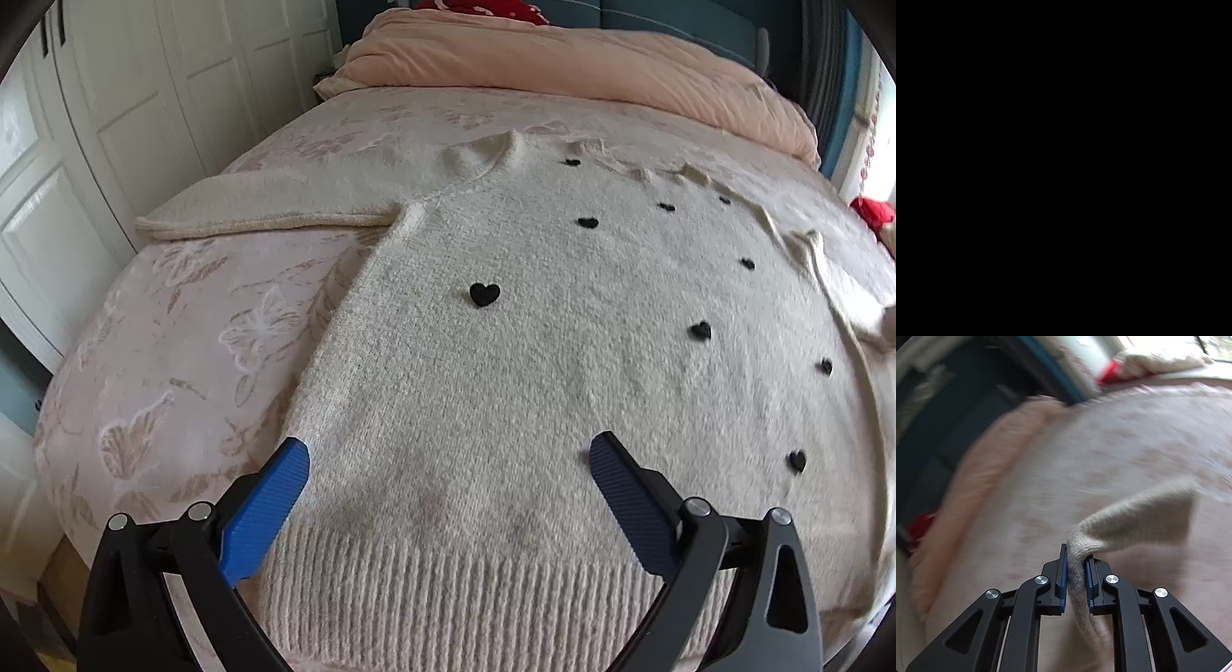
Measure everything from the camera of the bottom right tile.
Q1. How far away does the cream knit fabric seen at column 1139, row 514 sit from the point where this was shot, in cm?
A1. That's 10.3 centimeters.

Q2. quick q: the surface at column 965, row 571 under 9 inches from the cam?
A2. no

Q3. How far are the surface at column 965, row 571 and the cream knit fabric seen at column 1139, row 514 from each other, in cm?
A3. roughly 53.8 centimeters

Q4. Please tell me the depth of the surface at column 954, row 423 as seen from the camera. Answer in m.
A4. I'd estimate 1.148 meters.

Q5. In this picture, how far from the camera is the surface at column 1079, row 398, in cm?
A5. Estimated at 126.4 centimeters.

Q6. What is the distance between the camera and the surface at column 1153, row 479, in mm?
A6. It's 199 millimeters away.

